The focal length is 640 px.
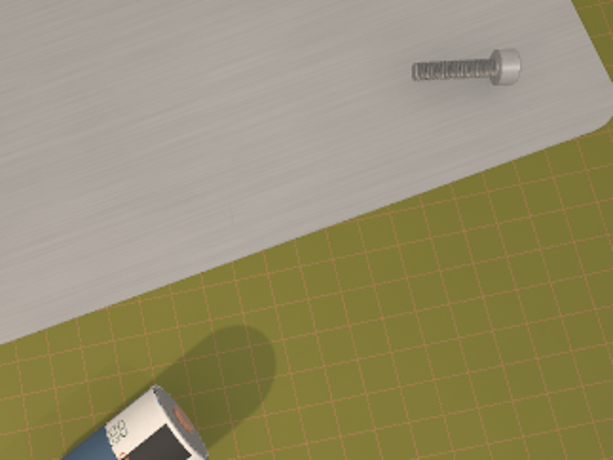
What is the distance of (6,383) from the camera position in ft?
0.639

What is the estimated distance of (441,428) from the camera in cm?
20.5

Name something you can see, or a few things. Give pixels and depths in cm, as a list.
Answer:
- bolt (490, 67): 21.2 cm

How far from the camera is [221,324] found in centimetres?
20.3

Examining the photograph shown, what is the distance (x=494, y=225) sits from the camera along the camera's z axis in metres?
0.214

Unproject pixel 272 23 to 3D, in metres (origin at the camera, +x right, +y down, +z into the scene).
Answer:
(-0.012, -0.070, 0.217)

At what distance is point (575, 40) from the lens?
0.224m

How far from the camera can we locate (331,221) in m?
0.210

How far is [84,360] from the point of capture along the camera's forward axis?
0.649ft

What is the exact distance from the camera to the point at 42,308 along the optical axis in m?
0.198
